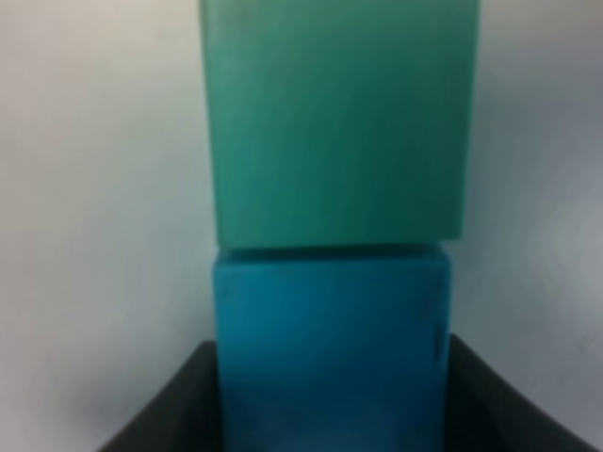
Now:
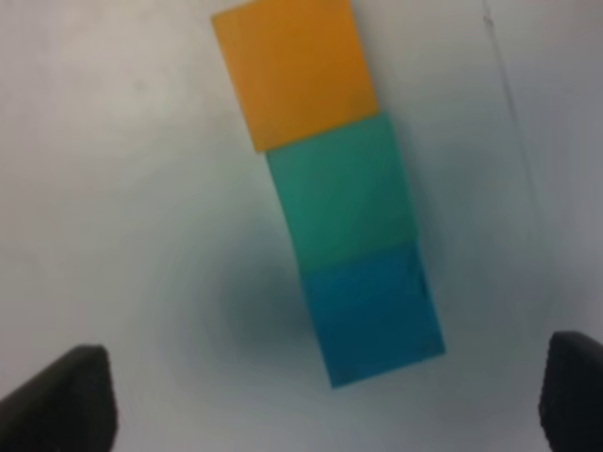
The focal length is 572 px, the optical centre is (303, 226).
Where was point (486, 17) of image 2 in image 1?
out of view
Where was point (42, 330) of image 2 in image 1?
out of view
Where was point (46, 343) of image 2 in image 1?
out of view
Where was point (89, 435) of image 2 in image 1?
on the gripper
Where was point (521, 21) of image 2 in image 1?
out of view
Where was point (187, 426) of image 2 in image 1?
out of view
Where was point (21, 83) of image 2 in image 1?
out of view
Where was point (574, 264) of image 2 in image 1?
out of view
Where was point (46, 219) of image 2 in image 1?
out of view
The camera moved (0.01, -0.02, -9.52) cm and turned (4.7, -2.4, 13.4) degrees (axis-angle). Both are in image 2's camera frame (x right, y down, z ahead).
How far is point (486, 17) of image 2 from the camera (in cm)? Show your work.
Match in image 1: out of view, so can't triangulate
Depth by eye ≈ 20.2 cm
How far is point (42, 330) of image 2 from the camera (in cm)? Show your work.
Match in image 1: out of view, so can't triangulate
Depth by eye ≈ 20.3 cm
